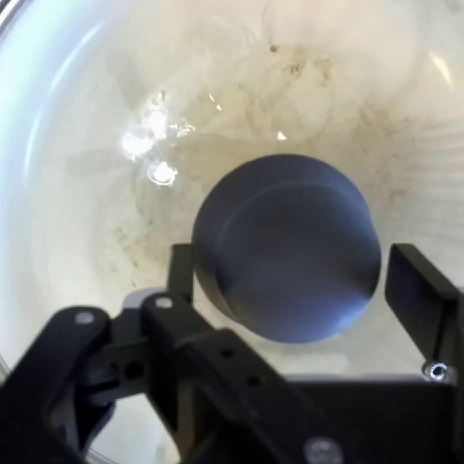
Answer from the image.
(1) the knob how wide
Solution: I'd estimate 6.5 cm.
